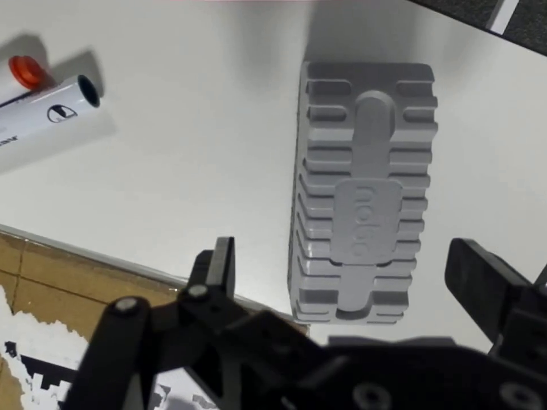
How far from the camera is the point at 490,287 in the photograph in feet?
0.425

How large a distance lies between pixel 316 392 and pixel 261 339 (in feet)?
0.067

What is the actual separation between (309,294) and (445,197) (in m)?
0.103

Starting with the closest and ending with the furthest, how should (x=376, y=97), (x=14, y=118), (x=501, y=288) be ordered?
(x=501, y=288), (x=376, y=97), (x=14, y=118)

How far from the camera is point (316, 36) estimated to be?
20.1cm

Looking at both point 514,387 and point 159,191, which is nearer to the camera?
point 514,387

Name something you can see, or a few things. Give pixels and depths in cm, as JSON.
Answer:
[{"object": "brown board", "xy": [72, 279], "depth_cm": 24.2}, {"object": "teal-ended marker", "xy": [15, 122], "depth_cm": 19.6}, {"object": "grey eraser", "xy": [362, 194], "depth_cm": 17.1}]

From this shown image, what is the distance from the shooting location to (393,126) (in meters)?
0.164

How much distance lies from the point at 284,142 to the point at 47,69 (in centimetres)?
13.2

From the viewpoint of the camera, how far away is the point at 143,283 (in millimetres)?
243

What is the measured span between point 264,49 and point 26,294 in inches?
8.27

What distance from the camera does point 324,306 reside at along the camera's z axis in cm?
19.2

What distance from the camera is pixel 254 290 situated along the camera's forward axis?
249 mm

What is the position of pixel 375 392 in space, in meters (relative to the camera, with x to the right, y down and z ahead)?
(0.019, 0.035, 0.074)

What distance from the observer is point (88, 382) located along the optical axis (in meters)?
0.079

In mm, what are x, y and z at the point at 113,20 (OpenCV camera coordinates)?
(-82, -94, 197)

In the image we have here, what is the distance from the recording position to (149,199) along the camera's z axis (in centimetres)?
22.8
